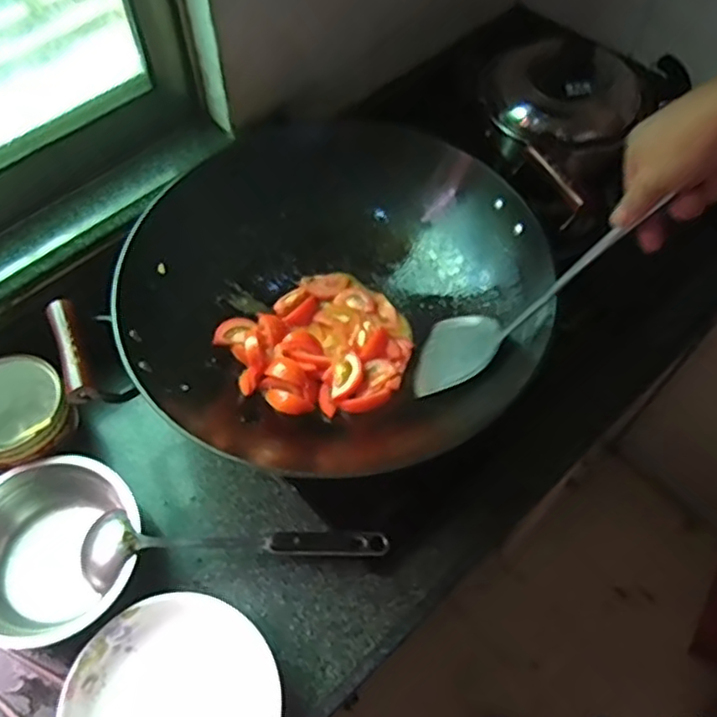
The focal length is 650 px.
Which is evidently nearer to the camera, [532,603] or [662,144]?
[662,144]

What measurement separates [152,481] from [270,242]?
0.33 metres

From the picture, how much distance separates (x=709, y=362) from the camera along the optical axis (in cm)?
118.3

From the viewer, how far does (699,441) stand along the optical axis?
1.29 metres

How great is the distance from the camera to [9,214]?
820mm

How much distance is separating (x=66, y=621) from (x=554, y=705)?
1171 mm

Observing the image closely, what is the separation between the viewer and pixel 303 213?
842 millimetres

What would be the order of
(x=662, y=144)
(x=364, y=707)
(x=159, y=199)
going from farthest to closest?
(x=364, y=707), (x=159, y=199), (x=662, y=144)

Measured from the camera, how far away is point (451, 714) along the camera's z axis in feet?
4.58

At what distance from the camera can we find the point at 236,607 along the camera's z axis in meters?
0.67

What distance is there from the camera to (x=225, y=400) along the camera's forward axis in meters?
0.70

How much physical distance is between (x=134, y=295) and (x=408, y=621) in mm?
453

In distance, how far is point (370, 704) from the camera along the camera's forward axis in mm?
1370

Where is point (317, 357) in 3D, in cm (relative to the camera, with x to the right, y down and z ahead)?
(-4.7, -0.1, 74.4)

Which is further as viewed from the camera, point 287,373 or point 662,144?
point 287,373

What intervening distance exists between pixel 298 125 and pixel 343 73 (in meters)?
0.14

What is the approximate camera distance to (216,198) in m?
0.82

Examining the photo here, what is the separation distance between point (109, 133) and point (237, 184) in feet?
0.64

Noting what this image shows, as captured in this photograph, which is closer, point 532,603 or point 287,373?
point 287,373

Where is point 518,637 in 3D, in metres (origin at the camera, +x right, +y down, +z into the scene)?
(0.361, 0.632, 1.478)

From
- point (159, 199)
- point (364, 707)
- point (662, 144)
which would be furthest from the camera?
point (364, 707)

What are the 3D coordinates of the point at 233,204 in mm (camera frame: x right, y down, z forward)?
(-160, -195, 826)

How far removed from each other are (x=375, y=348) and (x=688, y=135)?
388mm
